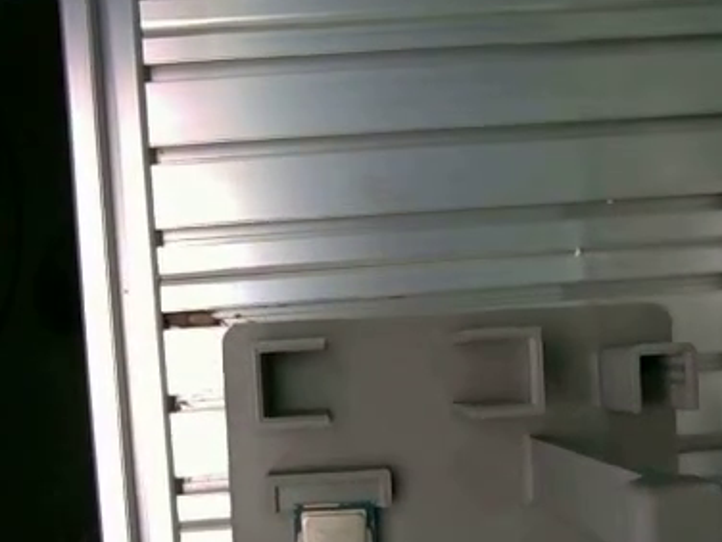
Depth check: which is nearer the camera, the spot at pixel [252, 385] or the spot at pixel [621, 206]? Answer: spot at pixel [252, 385]
How far away does the cpu at [335, 541] sit from the point where this was shot, in mm? Just the number. Answer: 339
Tell me how far into the scene the grey holder at [484, 496] sits, measured from the camera. In mm, please. Just the number. Answer: 360
From the camera's point of view, which is nearer: the spot at pixel [25, 75] or the spot at pixel [621, 273]? Answer: spot at pixel [621, 273]
Taking 700 mm as the threshold, is the spot at pixel [440, 373] beyond it from the camera? Answer: no
